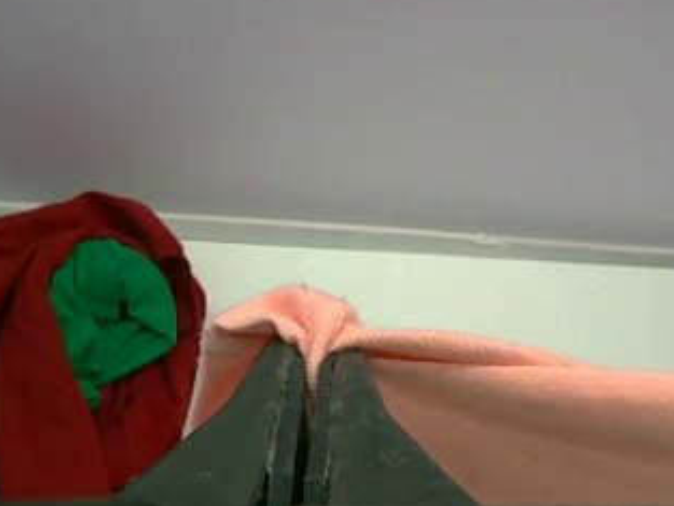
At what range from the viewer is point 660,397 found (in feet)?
0.512

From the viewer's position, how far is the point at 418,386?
0.493 ft

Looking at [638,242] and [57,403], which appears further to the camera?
[638,242]

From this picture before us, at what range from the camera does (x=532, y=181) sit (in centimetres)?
89.1

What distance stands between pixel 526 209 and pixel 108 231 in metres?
0.448

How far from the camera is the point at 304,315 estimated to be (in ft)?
0.459

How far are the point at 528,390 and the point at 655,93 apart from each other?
0.732 metres

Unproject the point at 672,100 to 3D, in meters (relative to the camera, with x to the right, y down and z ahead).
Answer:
(0.328, -0.149, 0.813)

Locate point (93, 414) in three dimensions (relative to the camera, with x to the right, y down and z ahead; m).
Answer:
(-0.192, 0.128, 0.669)

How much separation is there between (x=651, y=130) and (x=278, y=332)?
0.789 meters

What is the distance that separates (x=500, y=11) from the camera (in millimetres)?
727

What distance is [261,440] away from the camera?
0.309 feet

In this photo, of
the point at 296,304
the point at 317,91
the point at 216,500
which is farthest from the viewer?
the point at 317,91

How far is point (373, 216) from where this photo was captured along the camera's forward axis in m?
0.920

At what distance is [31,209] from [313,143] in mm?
294

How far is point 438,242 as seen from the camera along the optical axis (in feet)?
3.060

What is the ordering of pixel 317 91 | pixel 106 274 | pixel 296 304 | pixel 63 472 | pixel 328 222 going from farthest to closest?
pixel 328 222, pixel 317 91, pixel 106 274, pixel 63 472, pixel 296 304

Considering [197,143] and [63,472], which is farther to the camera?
[197,143]

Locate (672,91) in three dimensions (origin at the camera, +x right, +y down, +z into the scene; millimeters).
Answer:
(325, -156, 806)

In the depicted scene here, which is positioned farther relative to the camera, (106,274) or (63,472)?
(106,274)

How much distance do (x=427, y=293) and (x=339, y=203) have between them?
5.37 inches

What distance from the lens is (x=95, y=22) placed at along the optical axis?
71.4 centimetres

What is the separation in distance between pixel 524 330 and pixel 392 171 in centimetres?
21.1
